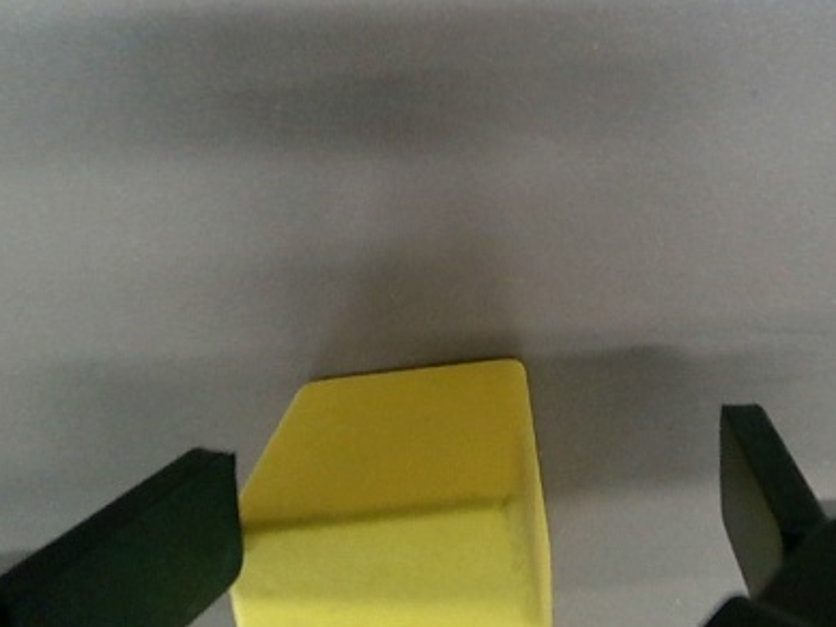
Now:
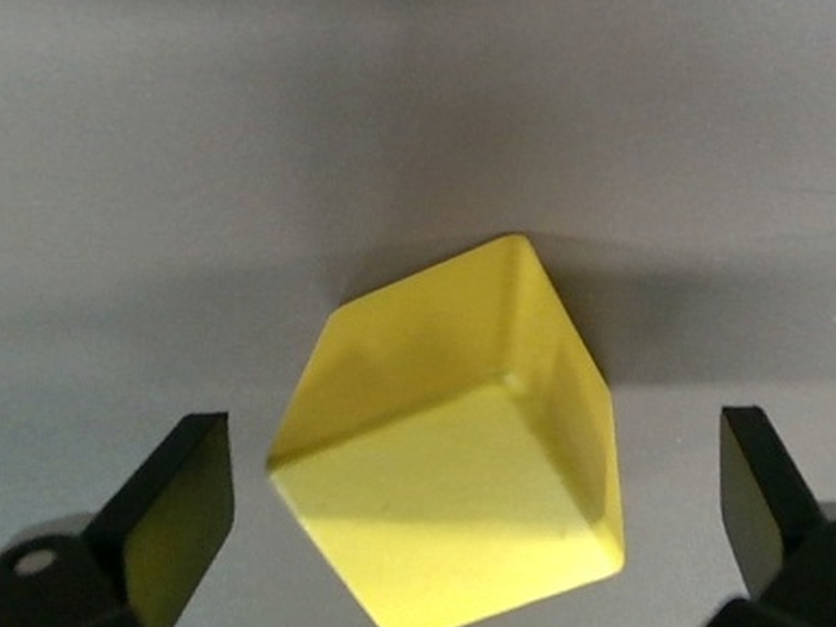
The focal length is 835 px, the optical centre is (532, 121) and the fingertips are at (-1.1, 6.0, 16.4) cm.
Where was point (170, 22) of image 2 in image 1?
[158, 187]
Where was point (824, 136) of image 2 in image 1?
[797, 275]
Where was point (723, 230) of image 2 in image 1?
[700, 352]
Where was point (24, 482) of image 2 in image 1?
out of view
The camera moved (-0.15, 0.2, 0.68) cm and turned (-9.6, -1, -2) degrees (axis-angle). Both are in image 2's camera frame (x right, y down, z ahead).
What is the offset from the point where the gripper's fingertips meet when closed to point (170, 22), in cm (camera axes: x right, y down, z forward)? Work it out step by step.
Same point in image 1: (158, 187)
Lens distortion: small, but the parallax is too slight for a reliable depth
Depth by eye ≈ 16.5 cm
Right of the camera = (x - centre x) × depth / focal length = (170 - 532) × 16.5 / 835 = -7.2 cm
Down from the camera = (y - centre y) × depth / focal length = (22 - 121) × 16.5 / 835 = -2.0 cm
Offset = (right, down, depth) - fingertips = (-7.2, -2.0, 16.5) - (-1.1, 6.0, 16.4) = (-6.1, -8.0, 0.1) cm
Between the fingers? no
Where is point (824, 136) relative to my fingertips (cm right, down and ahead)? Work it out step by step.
Same point in image 1: (797, 275)
Lens distortion: small, but the parallax is too slight for a reliable depth
Depth by eye ≈ 16.9 cm
Right of the camera = (x - centre x) × depth / focal length = (824 - 532) × 16.9 / 835 = 5.9 cm
Down from the camera = (y - centre y) × depth / focal length = (136 - 121) × 16.9 / 835 = 0.3 cm
Offset = (right, down, depth) - fingertips = (5.9, 0.3, 16.9) - (-1.1, 6.0, 16.4) = (7.0, -5.7, 0.5) cm
Between the fingers? no
